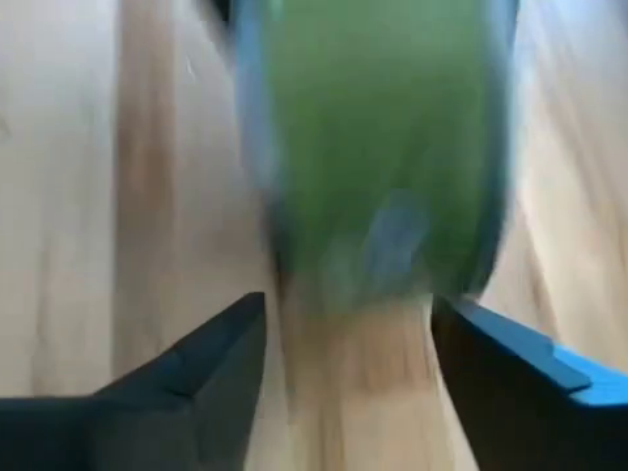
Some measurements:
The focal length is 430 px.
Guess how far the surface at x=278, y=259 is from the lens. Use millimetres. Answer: 125 mm
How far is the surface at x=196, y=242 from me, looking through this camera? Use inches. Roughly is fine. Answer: 5 in
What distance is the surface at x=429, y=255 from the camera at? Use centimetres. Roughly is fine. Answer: 10 cm
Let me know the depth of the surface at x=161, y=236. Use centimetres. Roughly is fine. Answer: 12 cm
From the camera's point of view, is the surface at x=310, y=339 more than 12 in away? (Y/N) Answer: N
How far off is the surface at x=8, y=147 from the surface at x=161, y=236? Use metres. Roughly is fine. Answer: 0.05 m
